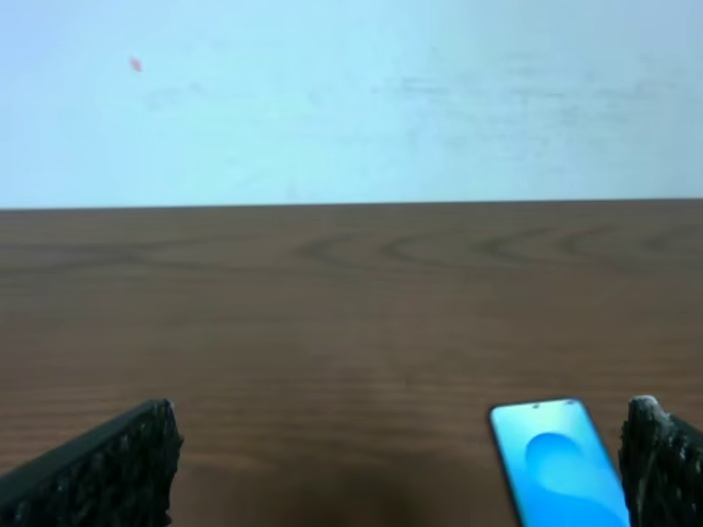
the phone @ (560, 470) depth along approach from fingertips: 15 centimetres
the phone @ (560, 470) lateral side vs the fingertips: Right
